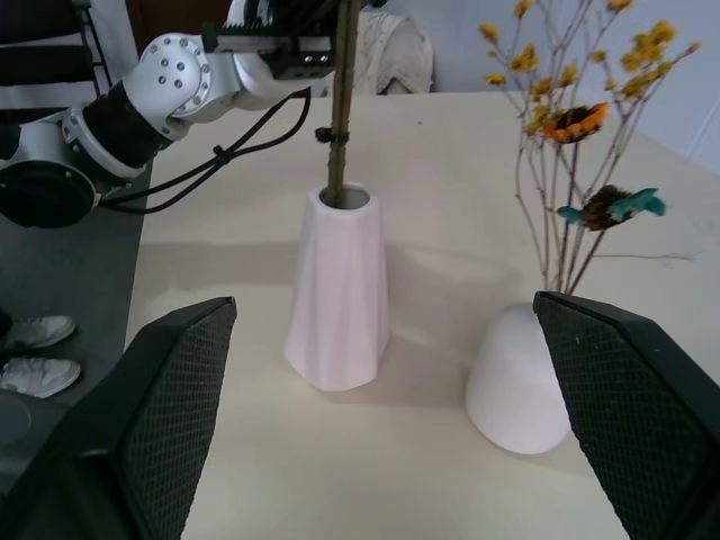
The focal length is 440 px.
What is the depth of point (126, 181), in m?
0.351
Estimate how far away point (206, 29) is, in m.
0.227
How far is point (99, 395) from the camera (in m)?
0.061
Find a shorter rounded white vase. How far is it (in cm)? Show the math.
Position in the image: (513, 398)
Edges: (490, 324), (530, 453)
Apparent size = √((530 − 490)² + (453 − 324)²) = 135 px
Actual size ≈ 9.1 cm
Distance = focal length × actual size / apparent size = 440 × 9.1 / 135 = 29.7 cm
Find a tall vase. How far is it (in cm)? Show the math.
Position in the image: (339, 334)
Edges: (296, 281), (386, 295)
Apparent size = √((386 − 296)² + (295 − 281)²) = 91 px
Actual size ≈ 6.2 cm
Distance = focal length × actual size / apparent size = 440 × 6.2 / 91 = 30.0 cm
